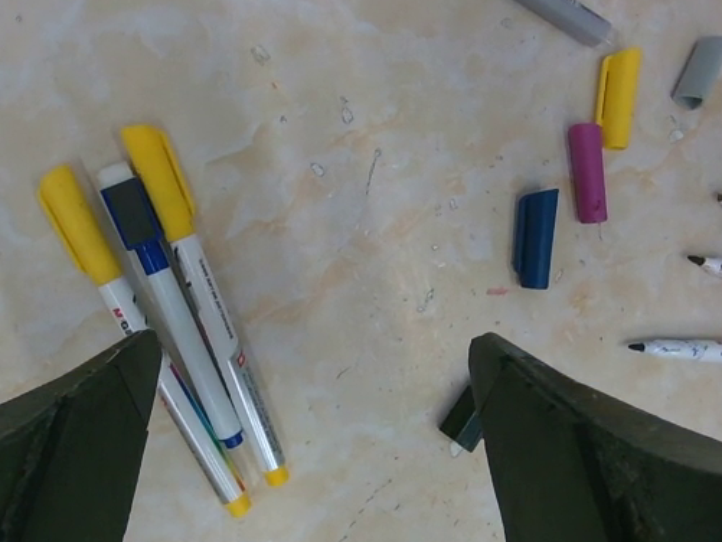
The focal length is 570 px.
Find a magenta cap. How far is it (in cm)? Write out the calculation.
Position in the image: (585, 137)
Opposite edges: (584, 124), (591, 222)
Apparent size = sqrt((591 - 584)**2 + (222 - 124)**2) = 98 px
Real size ~ 4.0 cm
Depth = focal length * real size / apparent size = 570 * 4.0 / 98 = 23.3 cm
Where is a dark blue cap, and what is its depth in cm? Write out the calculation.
Position in the image: (533, 232)
Opposite edges: (529, 287), (538, 192)
Apparent size = sqrt((538 - 529)**2 + (287 - 192)**2) = 95 px
Real size ~ 3.9 cm
Depth = focal length * real size / apparent size = 570 * 3.9 / 95 = 23.4 cm
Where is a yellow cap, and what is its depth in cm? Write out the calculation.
Position in the image: (147, 144)
Opposite edges: (139, 125), (188, 234)
Apparent size = sqrt((188 - 139)**2 + (234 - 125)**2) = 120 px
Real size ~ 4.1 cm
Depth = focal length * real size / apparent size = 570 * 4.1 / 120 = 19.5 cm
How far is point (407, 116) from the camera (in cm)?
22.3
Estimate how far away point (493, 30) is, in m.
0.229
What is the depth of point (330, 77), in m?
0.216
